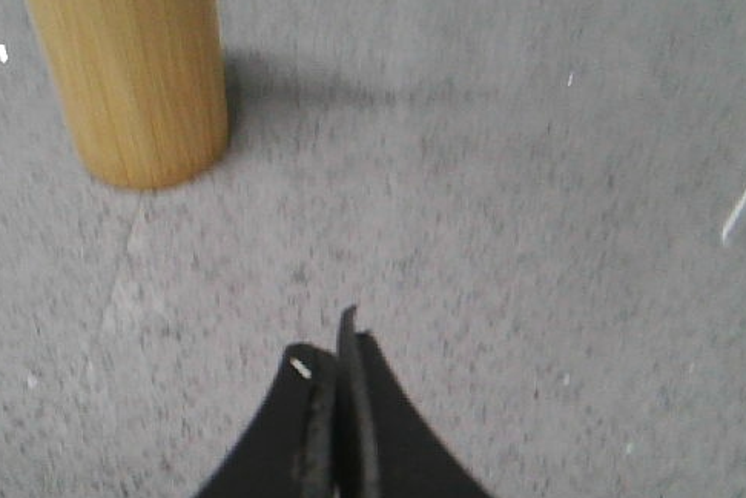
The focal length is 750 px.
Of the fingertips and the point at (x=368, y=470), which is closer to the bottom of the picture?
the point at (x=368, y=470)
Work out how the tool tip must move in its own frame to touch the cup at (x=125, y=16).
left by 82 millimetres, up by 30 millimetres and forward by 209 millimetres
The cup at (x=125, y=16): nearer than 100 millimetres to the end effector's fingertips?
nope
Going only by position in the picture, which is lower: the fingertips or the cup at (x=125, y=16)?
the fingertips
